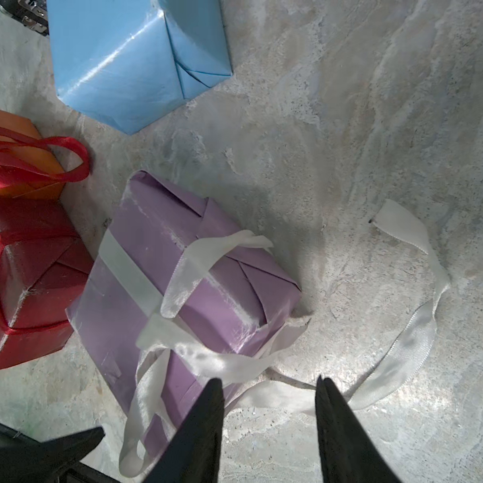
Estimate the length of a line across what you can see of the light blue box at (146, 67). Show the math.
Actual size ≈ 15.5 cm
Edges: (53, 67), (230, 67)
Size in the image = 230 - 53 = 177 px
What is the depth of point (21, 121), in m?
0.372
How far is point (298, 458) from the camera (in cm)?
21.8
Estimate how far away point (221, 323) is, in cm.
15.8
